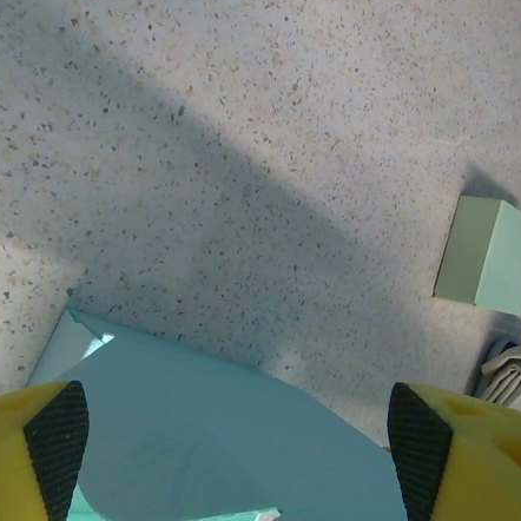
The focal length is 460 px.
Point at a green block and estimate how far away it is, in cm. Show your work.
Position in the image: (489, 256)
Edge pixels: (478, 307), (506, 201)
Apparent span = √((506 - 478)² + (307 - 201)²) = 110 px
Physical span ≈ 10.4 cm
Depth = focal length × physical span / apparent span = 460 × 10.4 / 110 = 43.5 cm
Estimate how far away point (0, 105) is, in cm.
18.2
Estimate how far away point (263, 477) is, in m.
0.137
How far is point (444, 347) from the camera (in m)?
0.503
